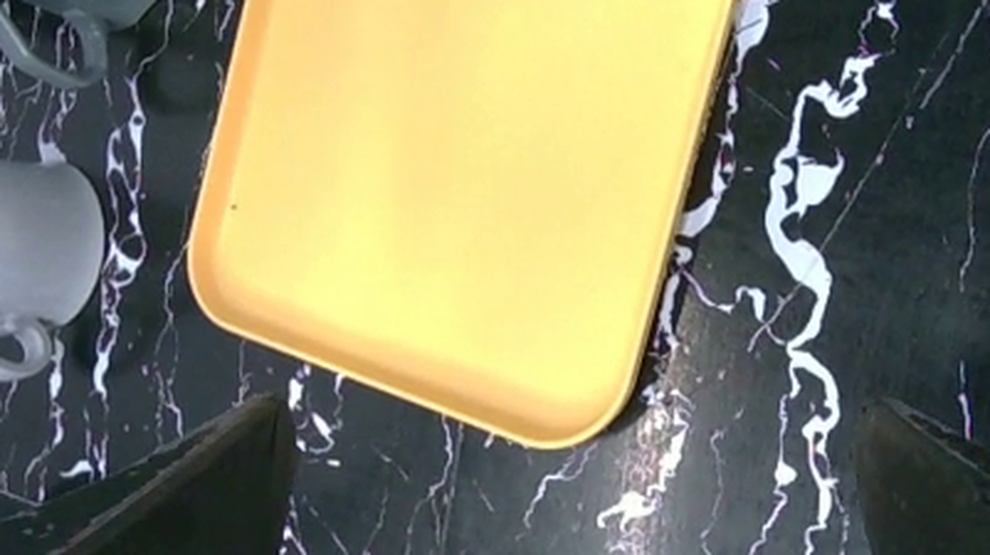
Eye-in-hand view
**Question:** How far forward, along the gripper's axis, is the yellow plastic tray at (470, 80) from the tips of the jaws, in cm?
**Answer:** 22.8

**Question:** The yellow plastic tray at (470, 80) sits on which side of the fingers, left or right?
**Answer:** left

